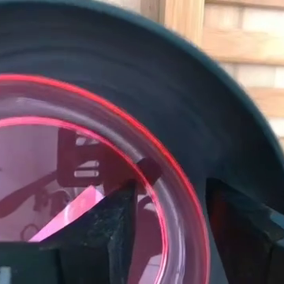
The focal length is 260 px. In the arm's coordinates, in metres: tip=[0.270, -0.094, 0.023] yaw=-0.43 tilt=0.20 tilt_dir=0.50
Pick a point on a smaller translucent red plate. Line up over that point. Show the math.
Smaller translucent red plate: pixel (43, 169)
Where the gripper would land: (174, 184)
Gap right in the image ≈ -0.057 m
Gap up in the image ≈ 0.008 m
Image right, in the arm's axes = (cos(yaw), sin(yaw)) = (cos(-0.43), sin(-0.43)) = (0.909, -0.417)
Image up, in the arm's axes = (-sin(yaw), cos(yaw)) = (0.417, 0.909)
Move = gap right × image right + gap up × image up = -0.057 × (0.909, -0.417) + 0.008 × (0.417, 0.909) = (-0.048, 0.031) m
Target = tip + move = (0.270, -0.094) + (-0.048, 0.031) = (0.222, -0.063) m
Distance to move = √((-0.048)² + 0.031²) = 0.057 m
Lined up to begin with (within 0.02 m)? 0.057 ≥ 0.02, so no
